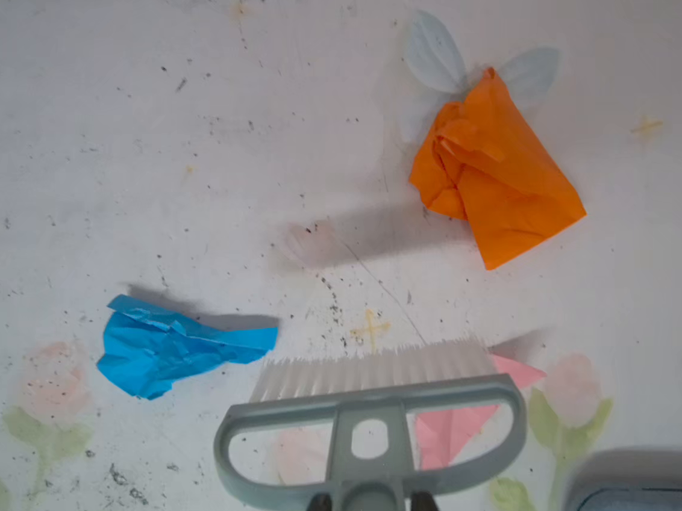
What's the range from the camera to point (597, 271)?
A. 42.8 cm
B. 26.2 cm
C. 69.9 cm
B.
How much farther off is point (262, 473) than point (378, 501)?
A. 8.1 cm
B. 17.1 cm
B.
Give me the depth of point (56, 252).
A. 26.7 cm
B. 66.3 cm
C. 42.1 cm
A.
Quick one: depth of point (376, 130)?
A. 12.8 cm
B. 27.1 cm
B.
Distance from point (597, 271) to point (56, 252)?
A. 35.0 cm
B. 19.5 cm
A.
